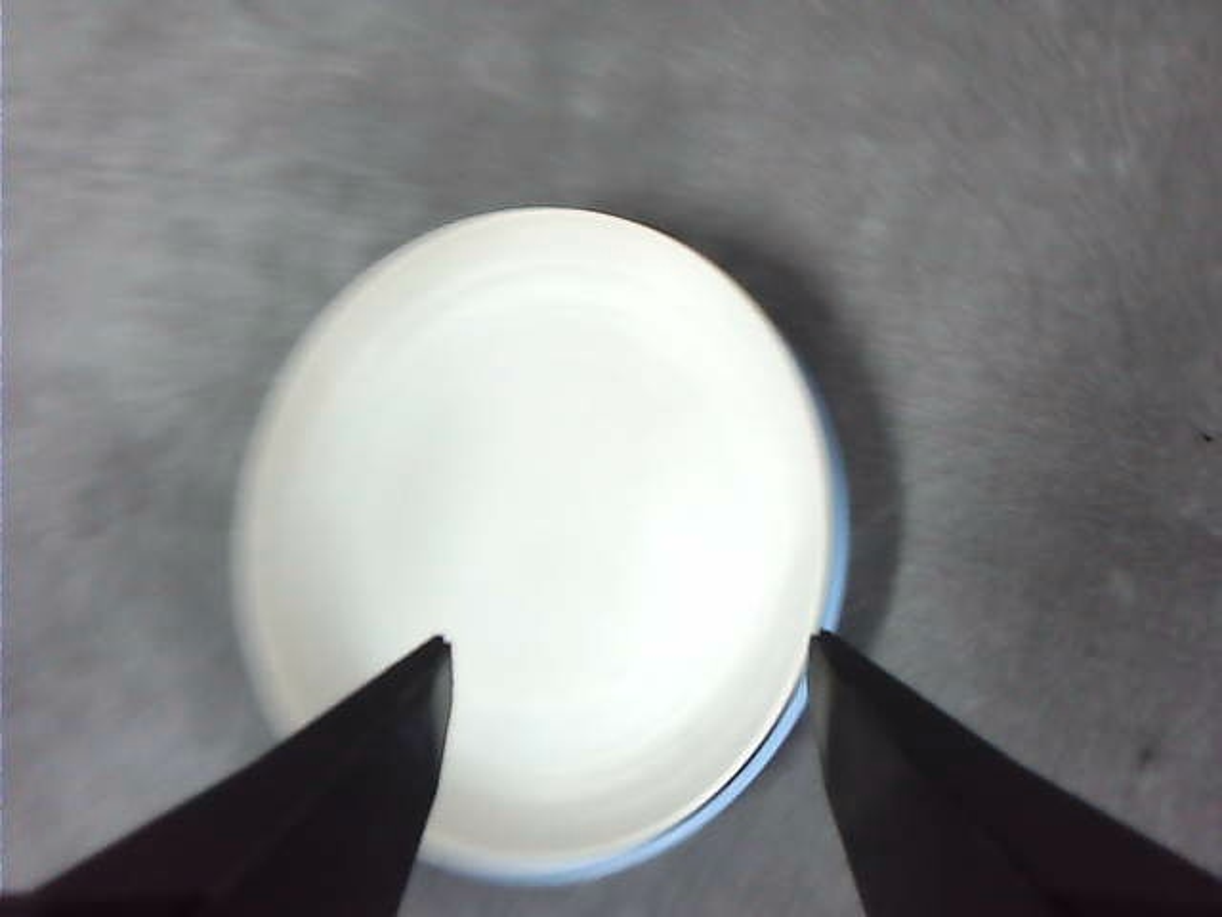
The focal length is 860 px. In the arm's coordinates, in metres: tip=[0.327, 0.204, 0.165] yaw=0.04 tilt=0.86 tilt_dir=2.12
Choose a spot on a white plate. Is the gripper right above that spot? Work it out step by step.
White plate: pixel (541, 447)
Spot straight below the gripper: (872, 717)
Offset right in the picture ≈ -0.101 m
Offset up in the picture ≈ 0.089 m
Picture right, in the arm's axes = (cos(yaw), sin(yaw)) = (cos(0.04), sin(0.04)) = (0.999, 0.040)
Picture up, in the arm's axes = (-sin(yaw), cos(yaw)) = (-0.040, 0.999)
Move = offset right × picture right + offset up × picture up = -0.101 × (0.999, 0.040) + 0.089 × (-0.040, 0.999) = (-0.104, 0.085) m
New position = tip + move = (0.327, 0.204) + (-0.104, 0.085) = (0.223, 0.289) m
Length of the move = √((-0.104)² + 0.085²) = 0.134 m
Lined up (within 0.02 m)? 0.134 ≥ 0.02, so no
